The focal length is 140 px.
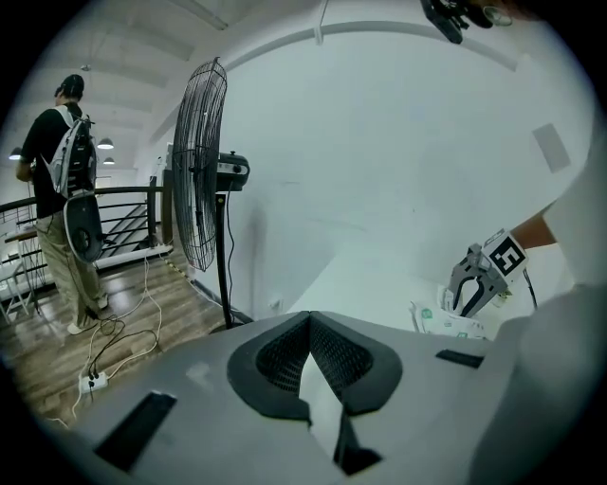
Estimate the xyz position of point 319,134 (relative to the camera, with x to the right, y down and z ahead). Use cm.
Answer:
(5.9, -47.3, 53.3)

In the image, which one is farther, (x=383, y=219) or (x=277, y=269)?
(x=277, y=269)

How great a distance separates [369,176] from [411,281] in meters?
0.419

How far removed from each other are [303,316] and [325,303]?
0.683ft

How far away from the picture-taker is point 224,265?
0.589 metres

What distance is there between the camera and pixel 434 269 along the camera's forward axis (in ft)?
1.457

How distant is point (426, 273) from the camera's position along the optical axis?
18.13 inches

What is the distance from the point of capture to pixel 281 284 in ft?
2.465

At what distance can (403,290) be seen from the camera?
371 mm

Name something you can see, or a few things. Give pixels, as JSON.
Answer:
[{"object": "person", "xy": [46, 142]}]

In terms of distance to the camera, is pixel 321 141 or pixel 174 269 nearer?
pixel 321 141

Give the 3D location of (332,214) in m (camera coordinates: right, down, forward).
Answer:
(0.110, -0.116, 0.578)

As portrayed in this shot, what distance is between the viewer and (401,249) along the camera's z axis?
1.612 feet

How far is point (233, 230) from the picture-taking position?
0.828 metres

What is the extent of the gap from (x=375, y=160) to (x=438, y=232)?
36.5 centimetres

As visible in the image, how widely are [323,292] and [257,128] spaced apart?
867 millimetres

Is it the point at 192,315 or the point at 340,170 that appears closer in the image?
the point at 340,170

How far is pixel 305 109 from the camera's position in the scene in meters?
0.528
